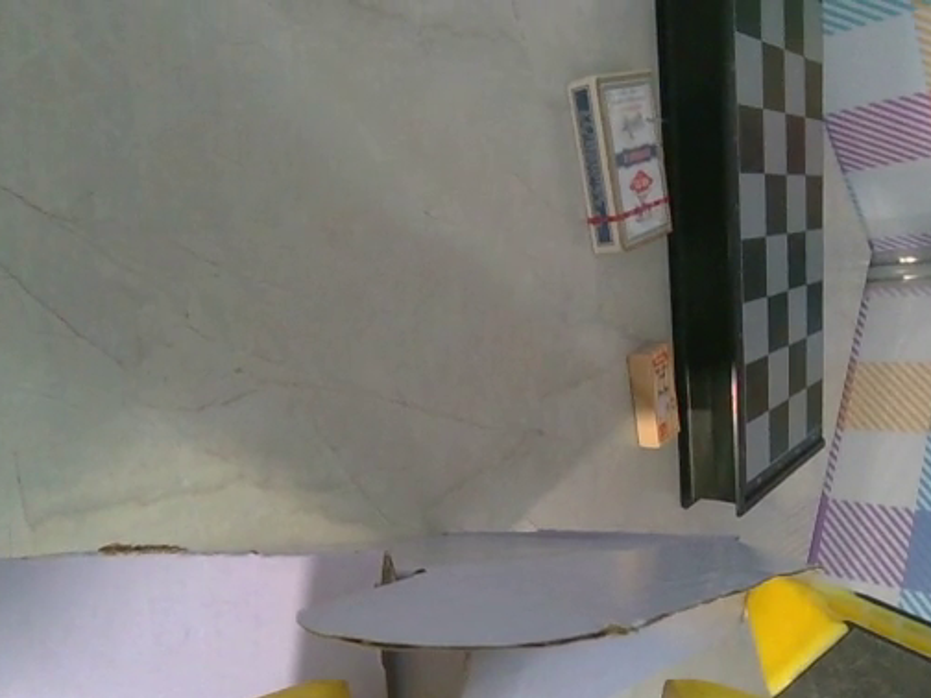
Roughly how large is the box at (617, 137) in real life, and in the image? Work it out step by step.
Physical size ≈ 8.6 cm
Edges: (609, 76), (633, 246)
Size in the image = √((633 - 609)² + (246 - 76)²) = 172 px
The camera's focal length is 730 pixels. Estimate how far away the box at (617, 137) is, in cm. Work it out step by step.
Depth = focal length × physical size / size in the image = 730 × 8.6 / 172 = 36.5 cm
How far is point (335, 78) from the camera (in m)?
0.265
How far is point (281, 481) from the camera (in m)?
0.262
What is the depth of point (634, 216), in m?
0.395
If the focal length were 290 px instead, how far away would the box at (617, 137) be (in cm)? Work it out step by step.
Depth = focal length × physical size / size in the image = 290 × 8.6 / 172 = 14.5 cm
